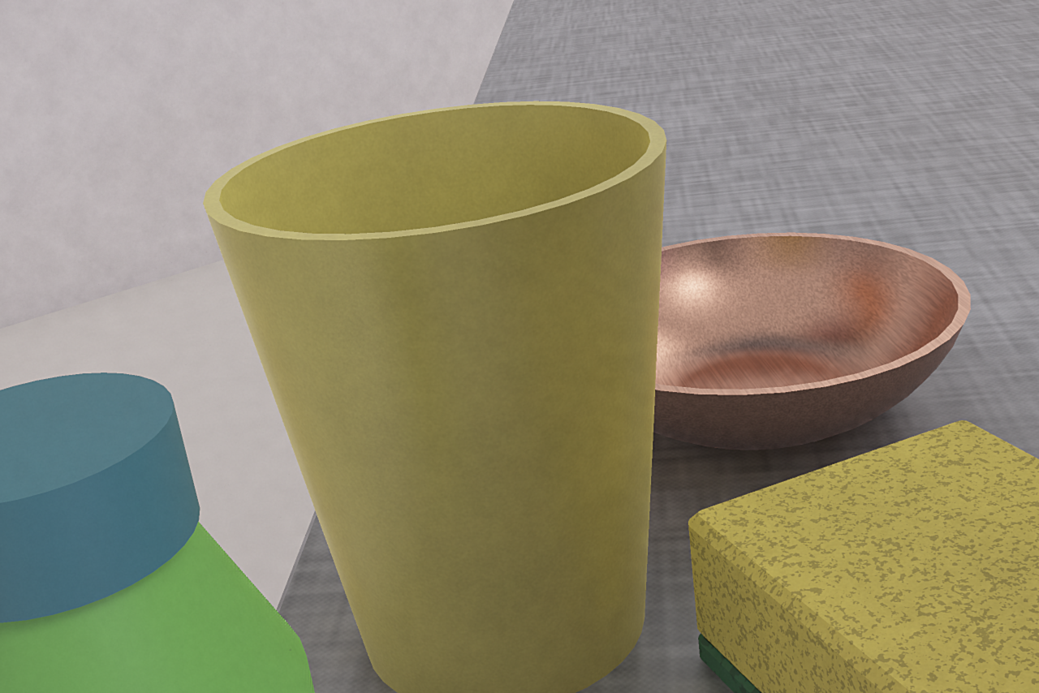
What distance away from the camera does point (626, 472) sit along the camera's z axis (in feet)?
0.850

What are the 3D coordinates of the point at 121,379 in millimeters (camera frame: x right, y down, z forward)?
(-45, 4, 151)

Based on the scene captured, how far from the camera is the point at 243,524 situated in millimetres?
2106

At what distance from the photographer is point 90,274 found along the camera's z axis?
3166 millimetres

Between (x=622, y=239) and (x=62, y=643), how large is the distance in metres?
0.128

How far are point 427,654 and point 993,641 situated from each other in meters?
0.107

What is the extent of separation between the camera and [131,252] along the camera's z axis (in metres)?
3.208

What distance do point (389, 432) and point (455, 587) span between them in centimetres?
3.6

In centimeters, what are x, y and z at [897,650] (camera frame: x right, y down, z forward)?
(6.1, 4.9, 21.8)

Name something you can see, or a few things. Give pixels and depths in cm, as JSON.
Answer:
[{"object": "cup", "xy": [467, 376], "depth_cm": 23.0}]

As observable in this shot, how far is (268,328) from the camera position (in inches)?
9.51

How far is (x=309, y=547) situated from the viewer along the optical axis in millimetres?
339

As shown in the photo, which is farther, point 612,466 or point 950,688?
point 612,466

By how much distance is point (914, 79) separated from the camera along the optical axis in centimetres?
69.3

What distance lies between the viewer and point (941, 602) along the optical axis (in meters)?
0.228

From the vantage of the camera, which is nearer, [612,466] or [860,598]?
[860,598]

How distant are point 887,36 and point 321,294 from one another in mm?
644

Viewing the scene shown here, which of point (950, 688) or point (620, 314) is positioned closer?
point (950, 688)
